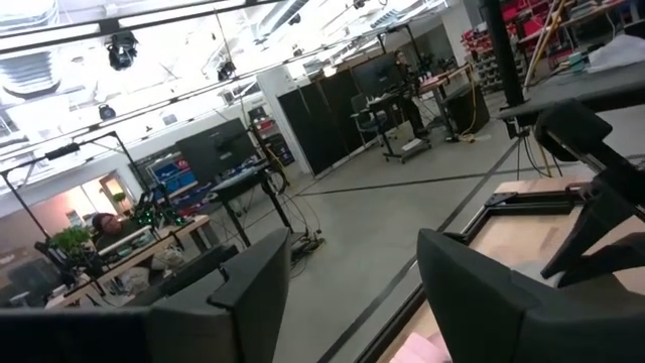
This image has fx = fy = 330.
Along the approach axis only, how far from the fingertips to the pink slide? Reply in plain English.
In the pointing direction, the distance still to close between the jaws and the pink slide is 25.8 cm.
To get my fingers lined up with the pink slide, which way and how far do I move sideways? Reply in plain English.
Laterally, the pink slide lies away from the gripper tips by 12.0 cm to the right.
